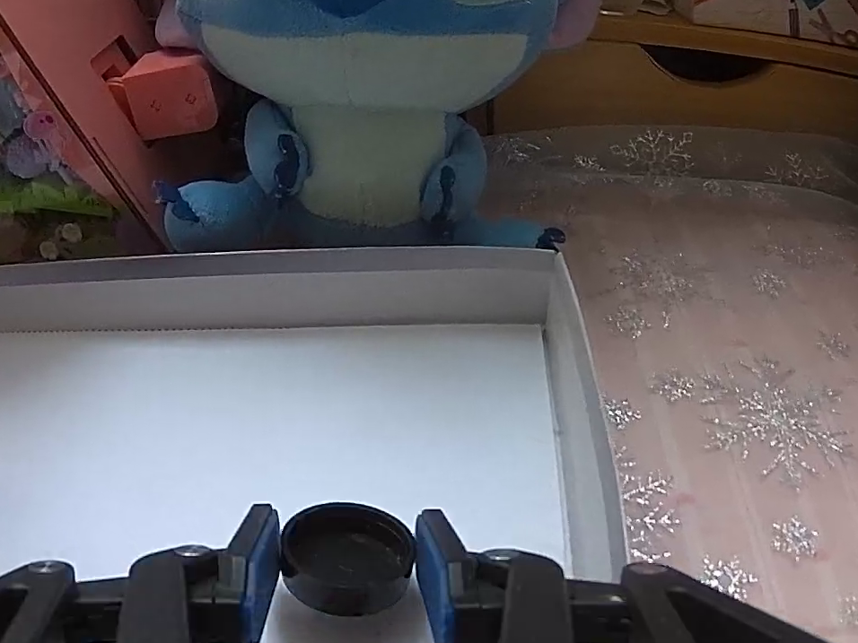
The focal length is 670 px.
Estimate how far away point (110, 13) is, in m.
0.279
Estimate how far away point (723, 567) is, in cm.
16.5
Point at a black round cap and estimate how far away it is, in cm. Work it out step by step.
Location: (345, 557)
Opposite edges: (347, 503), (347, 615)
Size in pixels = 615 - 503 = 112 px
Real size ≈ 2.7 cm
Depth = focal length * real size / size in pixels = 670 * 2.7 / 112 = 16.2 cm
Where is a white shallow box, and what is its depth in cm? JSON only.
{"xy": [121, 407], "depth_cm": 23.8}
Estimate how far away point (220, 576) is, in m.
0.099
